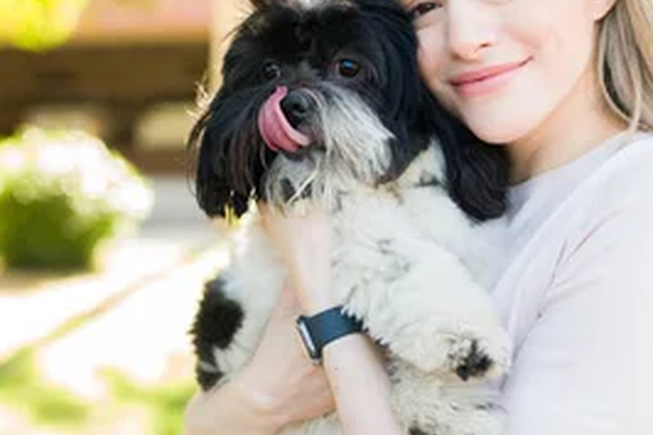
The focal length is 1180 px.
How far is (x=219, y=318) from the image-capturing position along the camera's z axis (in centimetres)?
214

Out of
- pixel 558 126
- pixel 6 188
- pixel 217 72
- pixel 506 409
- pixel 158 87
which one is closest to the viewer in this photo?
pixel 506 409

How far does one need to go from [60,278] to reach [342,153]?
38.5 feet

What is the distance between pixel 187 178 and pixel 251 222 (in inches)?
7.0

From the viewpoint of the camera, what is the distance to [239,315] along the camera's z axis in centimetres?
211

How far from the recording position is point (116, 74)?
32403 millimetres

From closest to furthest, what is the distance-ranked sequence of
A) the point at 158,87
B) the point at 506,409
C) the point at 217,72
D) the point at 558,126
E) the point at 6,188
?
the point at 506,409
the point at 558,126
the point at 217,72
the point at 6,188
the point at 158,87

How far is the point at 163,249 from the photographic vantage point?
1658 centimetres

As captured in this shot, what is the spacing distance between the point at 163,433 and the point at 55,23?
8.53 metres

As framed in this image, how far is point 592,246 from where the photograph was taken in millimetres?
1483

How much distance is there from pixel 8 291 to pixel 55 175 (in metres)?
1.96

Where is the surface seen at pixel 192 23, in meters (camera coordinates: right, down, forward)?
(-3.32, -4.77, 29.36)

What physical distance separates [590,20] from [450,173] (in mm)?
315

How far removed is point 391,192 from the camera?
1894 millimetres

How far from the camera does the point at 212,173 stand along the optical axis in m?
1.94

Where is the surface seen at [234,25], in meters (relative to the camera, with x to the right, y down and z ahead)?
(-0.16, -0.33, 2.09)

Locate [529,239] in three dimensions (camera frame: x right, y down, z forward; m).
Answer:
(0.28, 0.03, 1.70)

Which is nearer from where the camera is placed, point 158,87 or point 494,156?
point 494,156

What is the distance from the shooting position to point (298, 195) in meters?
1.83

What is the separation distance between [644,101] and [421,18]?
36 cm

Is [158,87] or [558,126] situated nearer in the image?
[558,126]

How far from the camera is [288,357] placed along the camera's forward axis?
1.83 meters

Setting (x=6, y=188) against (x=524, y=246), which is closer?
(x=524, y=246)
